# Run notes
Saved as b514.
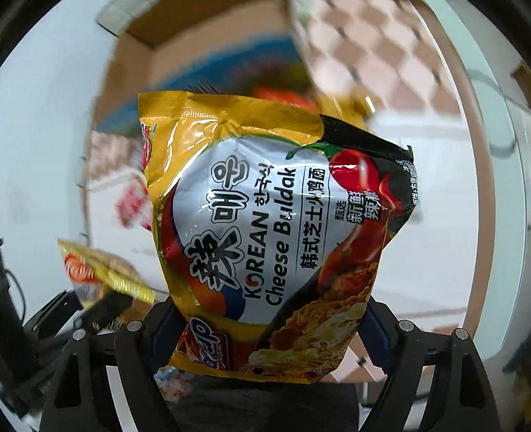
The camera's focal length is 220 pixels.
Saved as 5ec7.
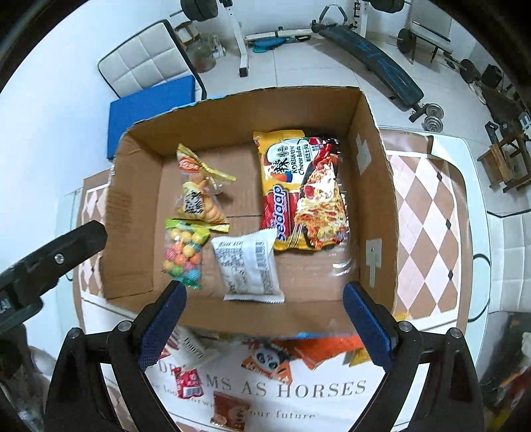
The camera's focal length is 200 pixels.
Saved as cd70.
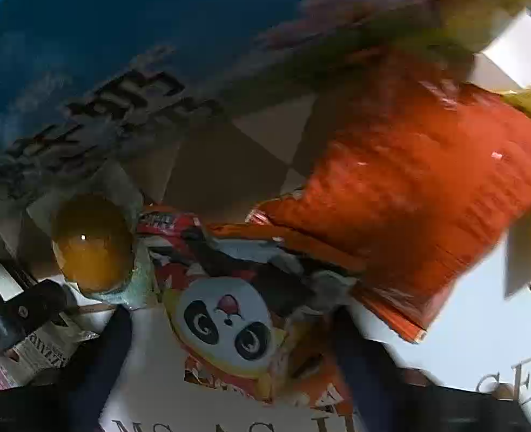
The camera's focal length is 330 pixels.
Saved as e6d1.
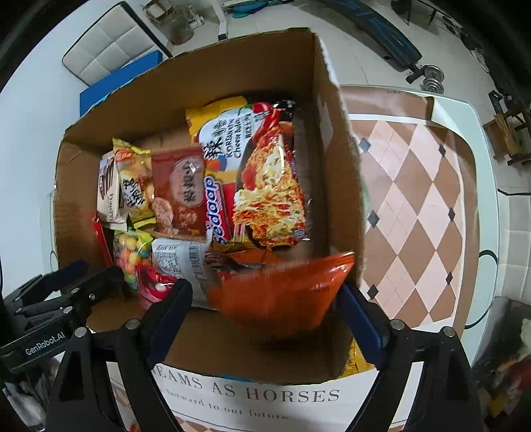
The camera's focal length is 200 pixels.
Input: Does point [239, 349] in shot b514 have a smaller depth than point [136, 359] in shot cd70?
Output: yep
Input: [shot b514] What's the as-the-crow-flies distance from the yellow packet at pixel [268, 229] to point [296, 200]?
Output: 1.3 cm
